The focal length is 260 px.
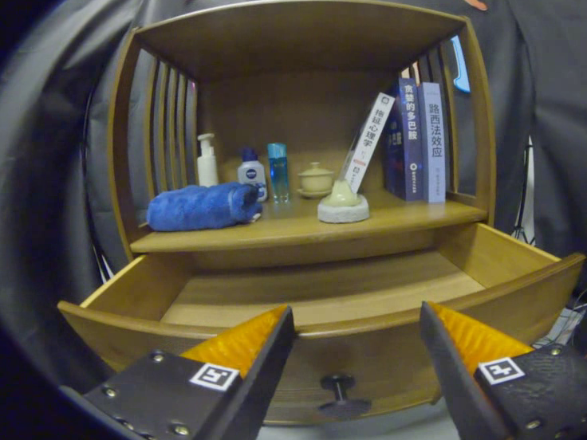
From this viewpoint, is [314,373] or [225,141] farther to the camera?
[225,141]

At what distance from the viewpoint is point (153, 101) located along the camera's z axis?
0.368 meters

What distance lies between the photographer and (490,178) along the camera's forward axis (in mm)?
293

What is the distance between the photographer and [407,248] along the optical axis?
18.32 inches

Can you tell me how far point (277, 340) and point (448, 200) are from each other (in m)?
0.418

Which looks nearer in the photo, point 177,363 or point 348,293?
point 177,363

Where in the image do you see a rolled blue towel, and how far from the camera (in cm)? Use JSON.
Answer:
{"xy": [203, 206], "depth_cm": 36.4}

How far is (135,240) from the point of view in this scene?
340mm

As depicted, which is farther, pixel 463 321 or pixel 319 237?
pixel 319 237

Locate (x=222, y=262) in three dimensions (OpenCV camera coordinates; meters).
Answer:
(-0.141, 0.093, 0.487)

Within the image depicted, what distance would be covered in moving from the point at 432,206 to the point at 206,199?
35.1 centimetres

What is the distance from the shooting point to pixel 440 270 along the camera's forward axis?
373mm

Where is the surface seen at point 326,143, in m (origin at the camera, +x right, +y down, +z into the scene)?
(0.076, -0.219, 0.620)

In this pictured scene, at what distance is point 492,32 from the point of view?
537 millimetres

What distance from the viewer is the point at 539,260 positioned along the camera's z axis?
19.1 centimetres

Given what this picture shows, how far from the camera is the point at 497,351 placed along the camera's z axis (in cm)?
6.8

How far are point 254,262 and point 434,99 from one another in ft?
1.549

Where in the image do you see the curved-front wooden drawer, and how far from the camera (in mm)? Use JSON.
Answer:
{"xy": [327, 303], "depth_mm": 348}

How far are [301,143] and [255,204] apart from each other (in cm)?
25.3

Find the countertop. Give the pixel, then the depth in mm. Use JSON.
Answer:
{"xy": [287, 229], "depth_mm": 347}
